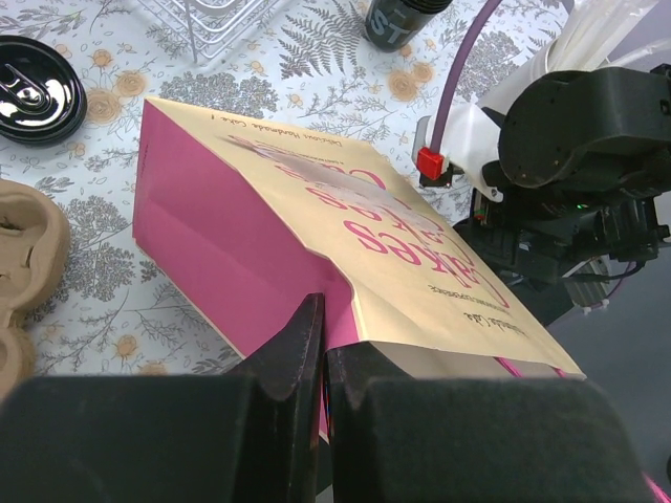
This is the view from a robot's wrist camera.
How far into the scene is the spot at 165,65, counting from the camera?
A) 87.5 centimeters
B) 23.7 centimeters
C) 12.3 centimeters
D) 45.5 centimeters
D
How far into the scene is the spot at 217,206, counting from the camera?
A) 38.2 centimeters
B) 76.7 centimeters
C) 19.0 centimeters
C
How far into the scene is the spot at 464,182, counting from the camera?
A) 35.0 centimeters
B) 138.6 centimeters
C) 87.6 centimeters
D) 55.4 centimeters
D
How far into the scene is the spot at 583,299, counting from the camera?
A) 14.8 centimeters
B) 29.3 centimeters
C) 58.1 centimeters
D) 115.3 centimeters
C
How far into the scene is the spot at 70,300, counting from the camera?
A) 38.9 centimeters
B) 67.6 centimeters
A
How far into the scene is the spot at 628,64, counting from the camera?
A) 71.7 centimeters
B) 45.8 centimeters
B
